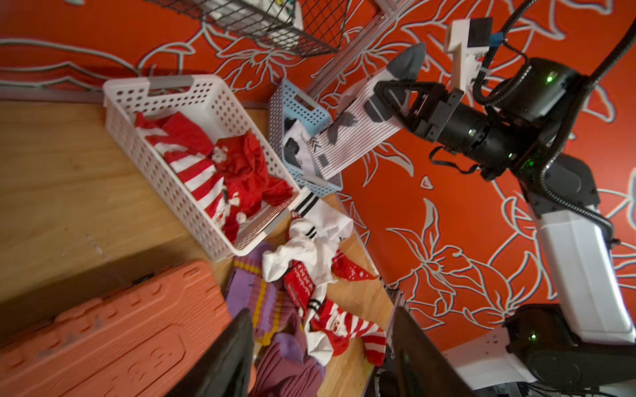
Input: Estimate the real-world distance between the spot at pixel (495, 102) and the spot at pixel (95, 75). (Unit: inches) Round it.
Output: 23 in
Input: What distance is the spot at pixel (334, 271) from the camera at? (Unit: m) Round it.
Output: 0.57 m
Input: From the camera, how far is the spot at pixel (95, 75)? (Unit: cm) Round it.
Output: 36 cm
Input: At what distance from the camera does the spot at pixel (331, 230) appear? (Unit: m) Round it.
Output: 0.57 m
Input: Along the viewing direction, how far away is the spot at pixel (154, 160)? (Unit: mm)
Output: 322 mm
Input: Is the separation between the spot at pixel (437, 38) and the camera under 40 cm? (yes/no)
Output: no
